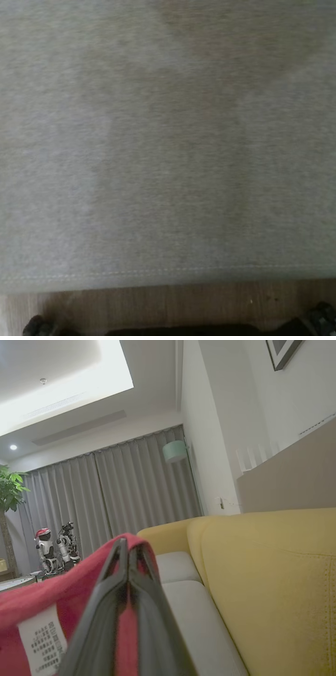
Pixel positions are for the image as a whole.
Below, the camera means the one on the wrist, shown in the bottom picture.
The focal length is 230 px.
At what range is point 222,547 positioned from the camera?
0.742m

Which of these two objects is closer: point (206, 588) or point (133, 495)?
point (206, 588)

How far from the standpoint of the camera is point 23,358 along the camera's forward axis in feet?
6.833

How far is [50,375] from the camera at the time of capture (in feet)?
7.881

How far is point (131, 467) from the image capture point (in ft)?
11.820

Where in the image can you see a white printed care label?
(43, 638)

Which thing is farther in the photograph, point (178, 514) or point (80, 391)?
point (178, 514)

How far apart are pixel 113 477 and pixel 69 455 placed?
0.827m

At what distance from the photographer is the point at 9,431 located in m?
2.813

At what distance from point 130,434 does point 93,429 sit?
606 millimetres

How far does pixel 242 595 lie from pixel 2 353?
272.1 cm

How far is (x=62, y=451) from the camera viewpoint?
3.615 metres

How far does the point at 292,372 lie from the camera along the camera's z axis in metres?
1.224

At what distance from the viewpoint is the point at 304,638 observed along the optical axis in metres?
0.296

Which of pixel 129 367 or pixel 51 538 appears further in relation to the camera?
pixel 51 538

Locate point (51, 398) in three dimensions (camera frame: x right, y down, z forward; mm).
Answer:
(-1428, -1367, 2736)

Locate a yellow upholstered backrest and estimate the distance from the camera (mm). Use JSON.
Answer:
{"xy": [318, 582], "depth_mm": 300}

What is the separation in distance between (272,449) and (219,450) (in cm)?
33.9

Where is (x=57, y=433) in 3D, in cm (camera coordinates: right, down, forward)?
(-165.8, -113.1, 332.7)
